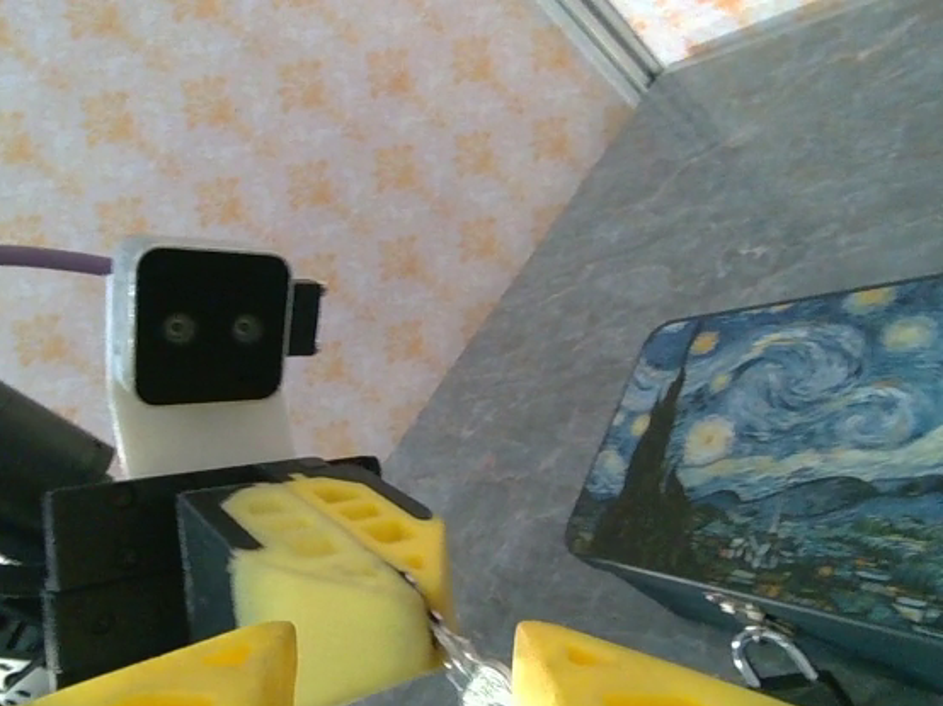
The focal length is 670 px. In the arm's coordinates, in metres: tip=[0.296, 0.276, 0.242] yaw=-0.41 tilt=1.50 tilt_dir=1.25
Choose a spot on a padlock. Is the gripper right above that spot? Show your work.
Padlock: at (812, 689)
Going straight down, the gripper lands: below the image
Gap right in the image: about -0.004 m
Gap up in the image: about 0.082 m
Image right, in the arm's axes = (cos(yaw), sin(yaw)) = (cos(-0.41), sin(-0.41)) = (0.917, -0.399)
Image up, in the arm's axes = (-sin(yaw), cos(yaw)) = (0.399, 0.917)
Move = gap right * image right + gap up * image up = -0.004 * (0.917, -0.399) + 0.082 * (0.399, 0.917) = (0.029, 0.077) m
New position = tip + move = (0.296, 0.276) + (0.029, 0.077) = (0.325, 0.353) m
Length of the move = sqrt(0.029^2 + 0.077^2) = 0.082 m
Lined up (within 0.02 m)? 0.082 >= 0.02, so no
